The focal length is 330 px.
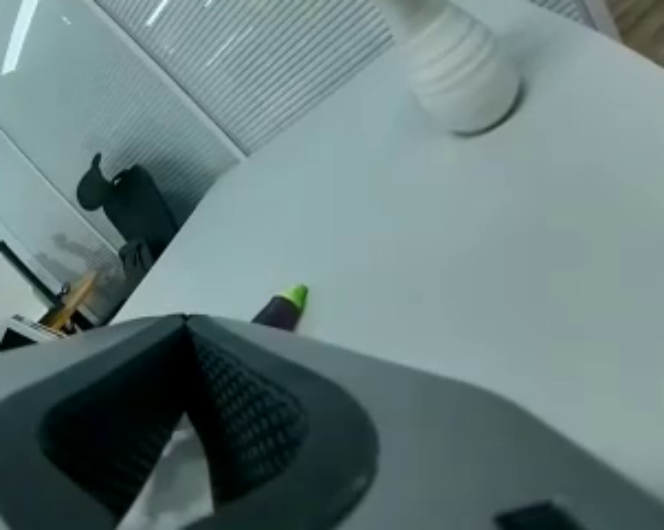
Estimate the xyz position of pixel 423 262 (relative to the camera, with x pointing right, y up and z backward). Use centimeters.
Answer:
(7.6, 0.0, -29.9)

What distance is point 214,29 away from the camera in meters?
0.783

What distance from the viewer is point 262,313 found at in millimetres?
333

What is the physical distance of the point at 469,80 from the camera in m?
0.293

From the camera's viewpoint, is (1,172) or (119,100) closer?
(119,100)

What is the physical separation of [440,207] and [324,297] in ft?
0.457

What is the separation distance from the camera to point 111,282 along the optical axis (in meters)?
1.953

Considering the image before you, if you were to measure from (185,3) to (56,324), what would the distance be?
160.6 cm

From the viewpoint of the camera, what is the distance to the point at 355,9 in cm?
74.2

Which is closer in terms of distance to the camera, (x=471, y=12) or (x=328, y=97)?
(x=471, y=12)

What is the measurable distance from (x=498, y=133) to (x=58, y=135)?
170.9 cm

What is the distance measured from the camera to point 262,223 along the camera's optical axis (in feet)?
1.953

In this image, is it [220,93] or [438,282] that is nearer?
[438,282]

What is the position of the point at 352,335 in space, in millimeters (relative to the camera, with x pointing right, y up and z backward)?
(18, -58, -296)

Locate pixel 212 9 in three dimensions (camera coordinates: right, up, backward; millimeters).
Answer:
(-299, 734, -736)

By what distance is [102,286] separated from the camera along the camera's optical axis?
202.6 centimetres

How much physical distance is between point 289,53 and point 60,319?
1621 millimetres

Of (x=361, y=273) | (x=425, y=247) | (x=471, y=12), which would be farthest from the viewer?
(x=471, y=12)

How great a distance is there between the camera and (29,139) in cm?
116.2

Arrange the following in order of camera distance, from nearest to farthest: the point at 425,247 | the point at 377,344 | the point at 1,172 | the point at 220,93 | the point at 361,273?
1. the point at 377,344
2. the point at 425,247
3. the point at 361,273
4. the point at 220,93
5. the point at 1,172

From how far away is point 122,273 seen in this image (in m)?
1.840

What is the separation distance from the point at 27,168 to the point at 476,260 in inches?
84.89

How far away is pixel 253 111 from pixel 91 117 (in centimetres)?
76.4
